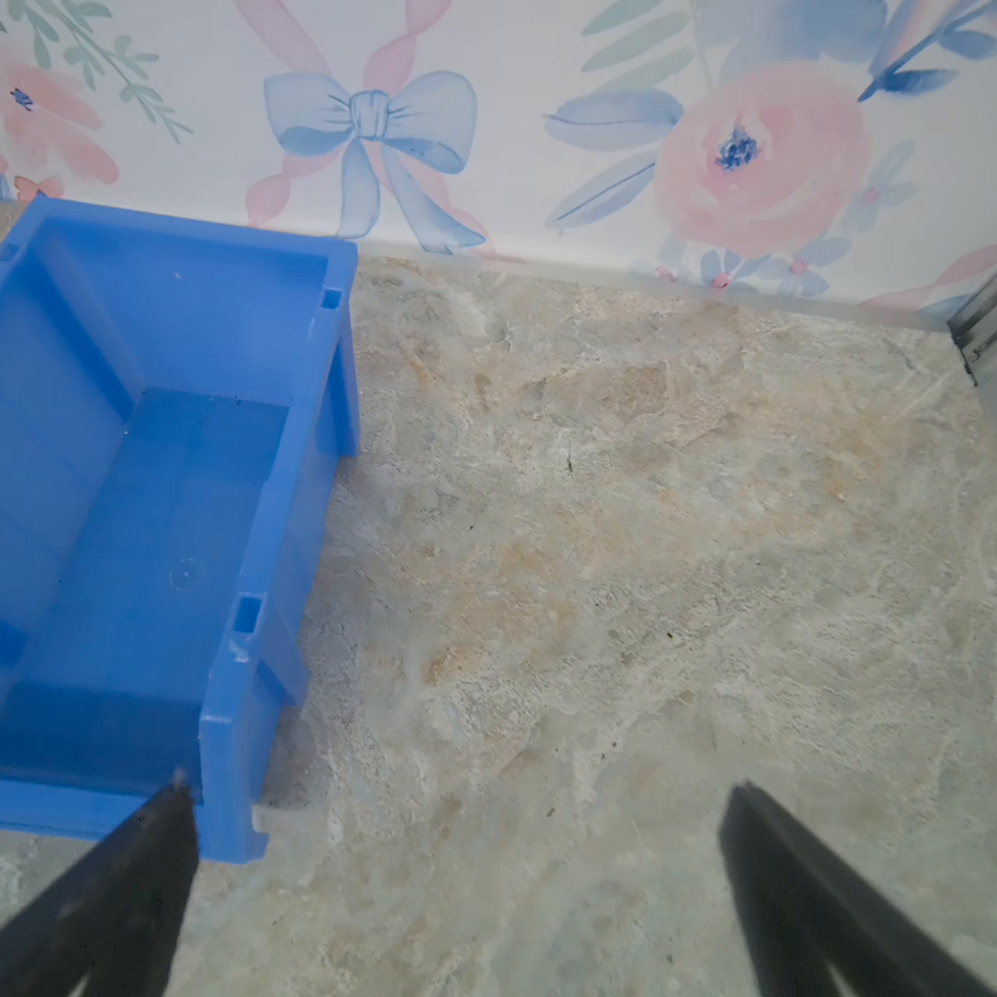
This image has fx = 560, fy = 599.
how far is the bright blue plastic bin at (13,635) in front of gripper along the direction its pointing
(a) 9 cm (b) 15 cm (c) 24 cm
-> (b)
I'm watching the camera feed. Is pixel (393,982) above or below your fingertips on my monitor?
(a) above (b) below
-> (b)
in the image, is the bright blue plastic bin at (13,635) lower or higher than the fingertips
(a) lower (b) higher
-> (b)
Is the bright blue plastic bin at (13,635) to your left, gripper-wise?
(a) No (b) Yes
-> (b)
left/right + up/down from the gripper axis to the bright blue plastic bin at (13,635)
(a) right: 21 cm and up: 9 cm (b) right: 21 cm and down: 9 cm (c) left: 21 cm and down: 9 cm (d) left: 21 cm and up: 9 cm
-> (c)
